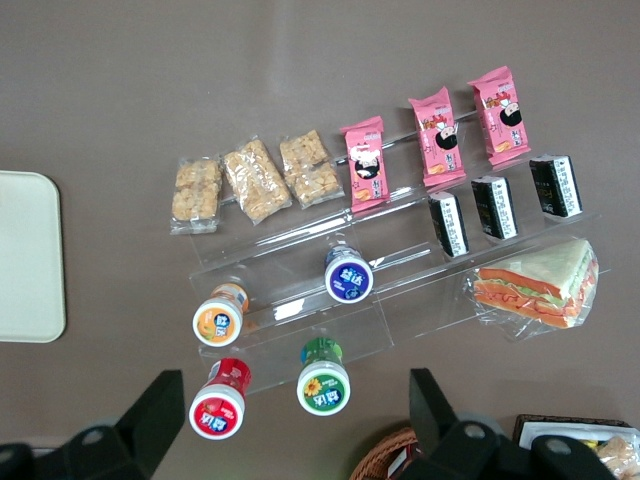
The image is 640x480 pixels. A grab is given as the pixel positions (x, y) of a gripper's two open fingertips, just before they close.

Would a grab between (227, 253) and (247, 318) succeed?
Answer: No

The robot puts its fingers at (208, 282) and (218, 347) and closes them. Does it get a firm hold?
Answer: Yes

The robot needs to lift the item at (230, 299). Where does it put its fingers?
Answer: [[195, 299], [249, 330]]

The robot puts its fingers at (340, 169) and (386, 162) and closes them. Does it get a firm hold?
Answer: Yes

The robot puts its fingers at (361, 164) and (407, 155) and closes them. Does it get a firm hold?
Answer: No

